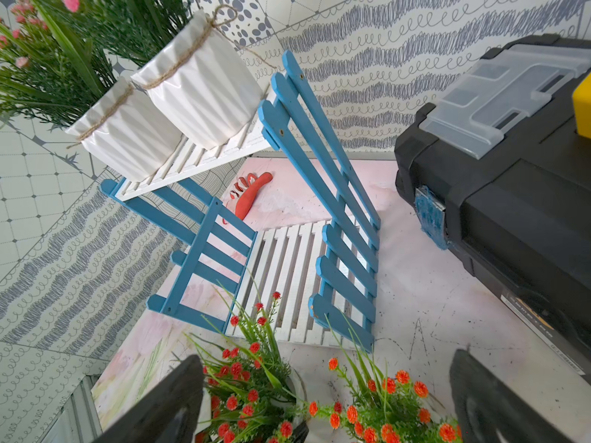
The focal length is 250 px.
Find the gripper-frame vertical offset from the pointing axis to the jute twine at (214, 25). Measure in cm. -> up 13.2
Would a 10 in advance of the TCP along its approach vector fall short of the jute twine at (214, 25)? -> No
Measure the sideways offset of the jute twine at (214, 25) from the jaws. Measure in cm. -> left 9.9
